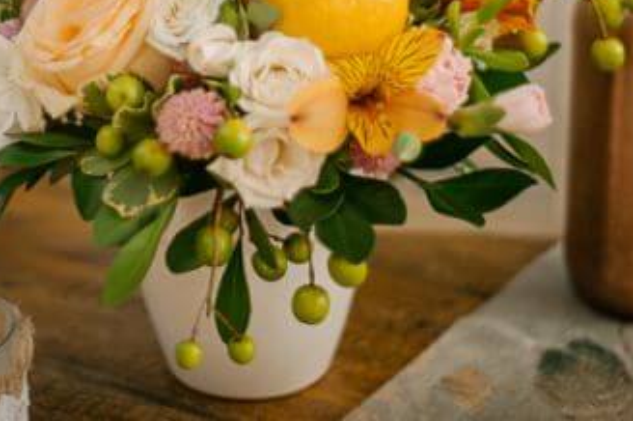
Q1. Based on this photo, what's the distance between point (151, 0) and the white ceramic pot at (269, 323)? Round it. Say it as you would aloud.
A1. Seventeen centimetres

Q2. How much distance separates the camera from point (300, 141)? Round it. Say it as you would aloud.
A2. Eighty-five centimetres

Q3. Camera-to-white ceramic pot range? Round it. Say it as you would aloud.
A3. Ninety-six centimetres

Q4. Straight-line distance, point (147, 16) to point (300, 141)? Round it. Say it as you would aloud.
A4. Eight centimetres

